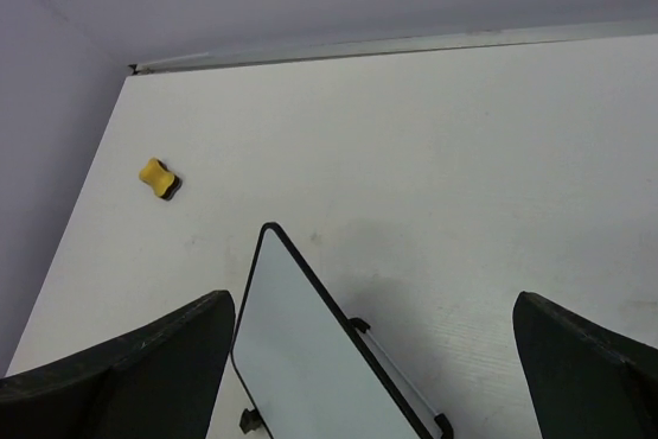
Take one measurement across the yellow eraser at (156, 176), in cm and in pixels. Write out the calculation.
True size ≈ 6.0 cm
Opposite edges: (145, 166), (175, 193)
Apparent size = √((175 - 145)² + (193 - 166)²) = 40 px
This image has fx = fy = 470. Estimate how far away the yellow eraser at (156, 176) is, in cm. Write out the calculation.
Distance from the camera = focal length × true size / apparent size = 470 × 6.0 / 40 = 70.5 cm
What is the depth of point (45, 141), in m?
0.763
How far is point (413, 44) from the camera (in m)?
0.606
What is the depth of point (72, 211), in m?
0.810
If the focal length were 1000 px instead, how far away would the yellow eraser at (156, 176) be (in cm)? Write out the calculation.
Distance from the camera = focal length × true size / apparent size = 1000 × 6.0 / 40 = 150.0 cm
